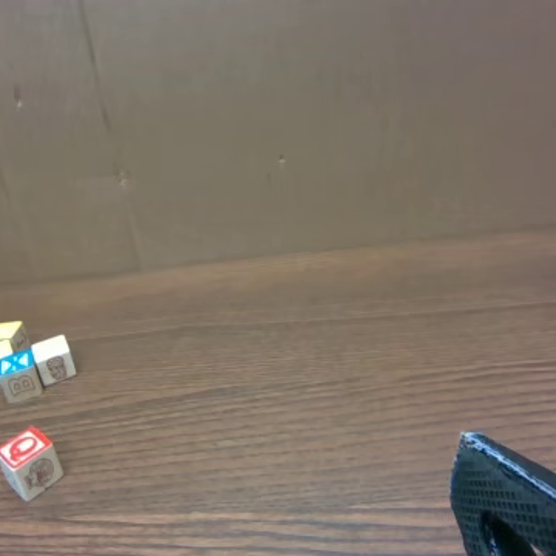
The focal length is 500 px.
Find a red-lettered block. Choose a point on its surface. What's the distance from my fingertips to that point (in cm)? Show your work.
Where the fingertips would meet: at (205, 459), depth ≈ 9.5 cm
Red-lettered block: at (28, 456), depth ≈ 33.2 cm
Forward = object depth - fingertip depth = 33.2 - 9.5 = 23.7 cm
Right of the fingertips ≈ -11.8 cm
Down from the fingertips ≈ 8.6 cm
Total distance = √(forward² + right² + down²) = √(23.7² + (-11.8)² + 8.6²) = 27.8 cm
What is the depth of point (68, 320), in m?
0.562
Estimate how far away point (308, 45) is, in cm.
53.0
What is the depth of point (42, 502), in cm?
33.3
